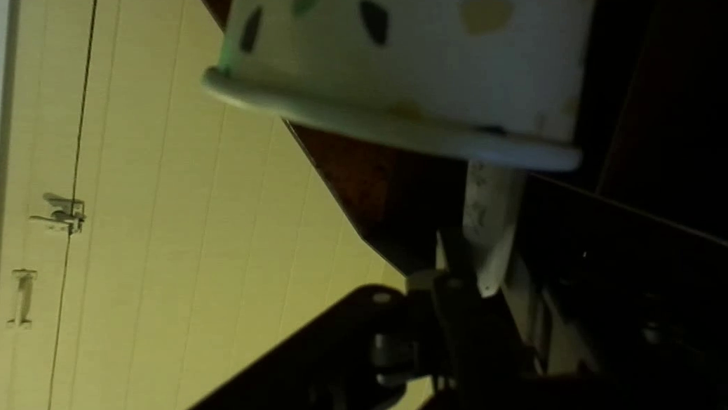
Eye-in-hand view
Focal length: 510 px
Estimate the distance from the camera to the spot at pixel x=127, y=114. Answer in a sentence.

By my estimate, the spot at pixel x=127, y=114 is 30.6 inches from the camera.

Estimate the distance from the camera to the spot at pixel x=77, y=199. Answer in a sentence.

By my estimate, the spot at pixel x=77, y=199 is 31.0 inches from the camera.

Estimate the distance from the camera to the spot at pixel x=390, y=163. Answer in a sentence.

By my estimate, the spot at pixel x=390, y=163 is 19.4 inches from the camera.

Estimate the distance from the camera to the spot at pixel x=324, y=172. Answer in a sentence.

By my estimate, the spot at pixel x=324, y=172 is 19.1 inches from the camera.

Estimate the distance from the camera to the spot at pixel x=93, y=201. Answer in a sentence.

By my estimate, the spot at pixel x=93, y=201 is 31.3 inches from the camera.

